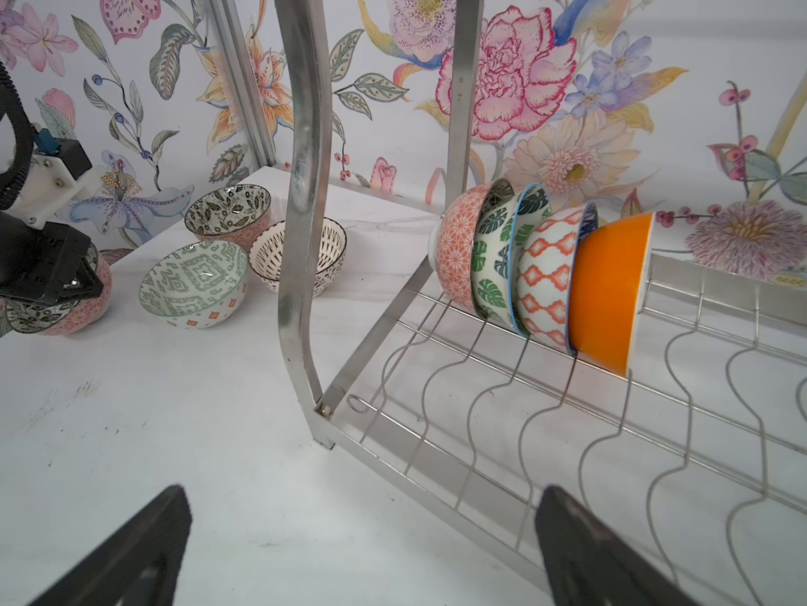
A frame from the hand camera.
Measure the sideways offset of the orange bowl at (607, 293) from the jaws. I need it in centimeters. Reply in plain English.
The off-center distance of the orange bowl at (607, 293) from the gripper centerline is 17.2 cm right.

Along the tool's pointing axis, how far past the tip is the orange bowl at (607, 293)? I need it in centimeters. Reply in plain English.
In the gripper's forward direction, the gap from the tips to the orange bowl at (607, 293) measures 15.5 cm.

